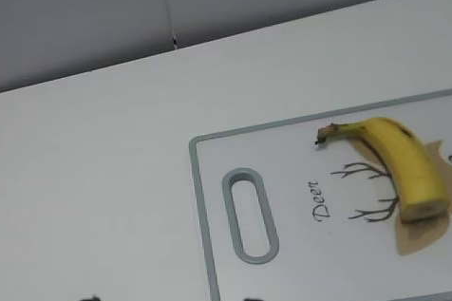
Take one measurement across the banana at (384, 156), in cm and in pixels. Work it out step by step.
Actual size ≈ 12.3 cm
Endpoints: (348, 124), (446, 211)
Size in pixels = √((446 - 348)² + (211 - 124)²) = 131 px
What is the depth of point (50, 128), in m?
0.591
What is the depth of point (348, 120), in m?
0.489
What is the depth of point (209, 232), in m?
0.443
